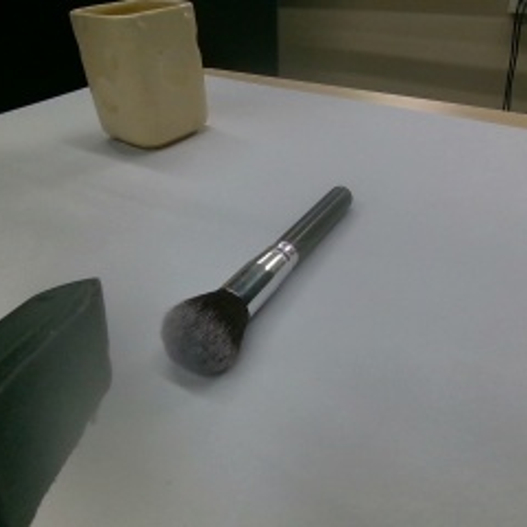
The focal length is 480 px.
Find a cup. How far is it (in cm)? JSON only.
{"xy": [135, 34], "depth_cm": 36.4}
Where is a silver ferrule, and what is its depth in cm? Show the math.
Position in the image: (260, 277)
Edge pixels: (253, 262), (278, 287)
Size in pixels = √((278 − 253)² + (287 − 262)²) = 35 px
Real size ≈ 1.8 cm
Depth = focal length × real size / size in pixels = 480 × 1.8 / 35 = 24.7 cm
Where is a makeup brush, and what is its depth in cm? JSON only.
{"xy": [205, 323], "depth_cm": 19.9}
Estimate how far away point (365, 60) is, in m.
1.598
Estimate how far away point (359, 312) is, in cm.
23.4
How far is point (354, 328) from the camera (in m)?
0.225
